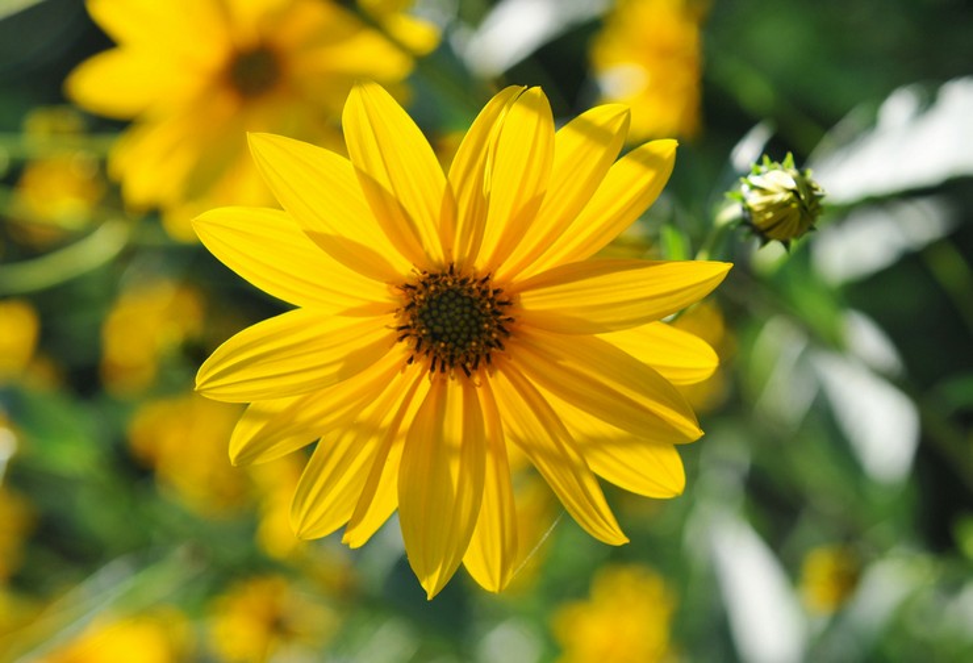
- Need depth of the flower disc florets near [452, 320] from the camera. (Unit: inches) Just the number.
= 9.5
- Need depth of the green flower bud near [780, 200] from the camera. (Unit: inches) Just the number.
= 8.4
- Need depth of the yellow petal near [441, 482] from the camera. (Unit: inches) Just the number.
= 8.9
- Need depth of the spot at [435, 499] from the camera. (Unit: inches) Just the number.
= 8.8
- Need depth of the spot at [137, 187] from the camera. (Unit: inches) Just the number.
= 12.1
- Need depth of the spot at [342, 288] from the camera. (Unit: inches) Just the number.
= 8.9
